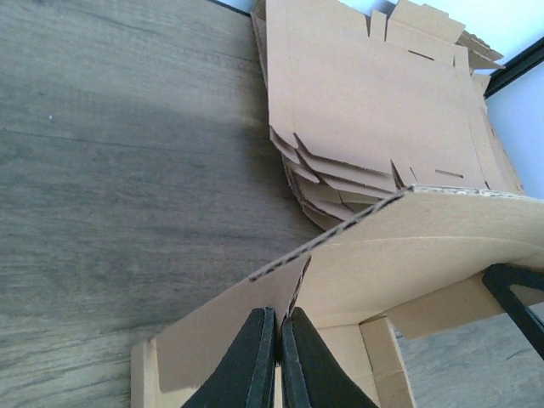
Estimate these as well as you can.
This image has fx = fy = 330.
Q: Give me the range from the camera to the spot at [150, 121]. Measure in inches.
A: 11.0
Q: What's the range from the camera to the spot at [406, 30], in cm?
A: 48.0
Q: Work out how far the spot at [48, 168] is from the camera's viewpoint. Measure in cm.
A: 22.1
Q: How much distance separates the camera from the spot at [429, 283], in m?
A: 0.225
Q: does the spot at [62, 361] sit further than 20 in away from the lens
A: no
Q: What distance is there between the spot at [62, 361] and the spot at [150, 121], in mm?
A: 185
